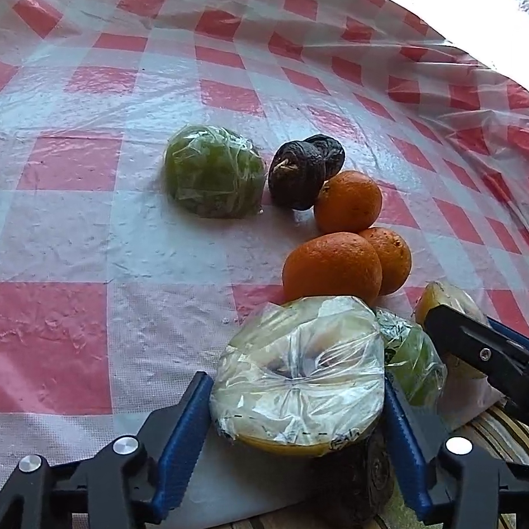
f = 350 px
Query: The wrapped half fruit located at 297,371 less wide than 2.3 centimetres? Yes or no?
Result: No.
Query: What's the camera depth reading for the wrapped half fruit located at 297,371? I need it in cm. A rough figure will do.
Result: 11 centimetres.
